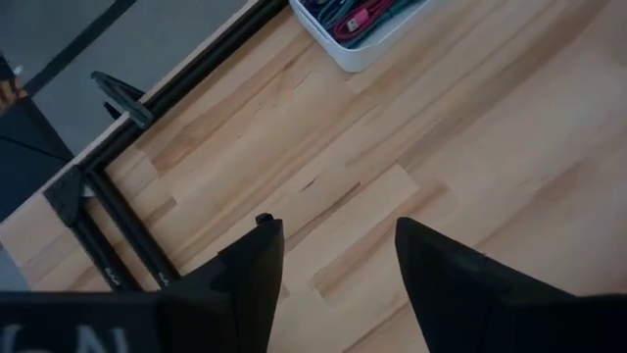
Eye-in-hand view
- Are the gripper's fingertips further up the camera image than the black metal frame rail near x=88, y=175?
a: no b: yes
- a
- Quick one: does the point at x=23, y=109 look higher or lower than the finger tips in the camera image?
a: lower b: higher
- b
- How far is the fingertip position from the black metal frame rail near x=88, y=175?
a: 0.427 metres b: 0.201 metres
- a
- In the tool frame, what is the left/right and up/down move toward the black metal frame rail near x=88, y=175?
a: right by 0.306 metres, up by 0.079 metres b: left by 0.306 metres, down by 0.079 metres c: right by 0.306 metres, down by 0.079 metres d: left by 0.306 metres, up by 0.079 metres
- b
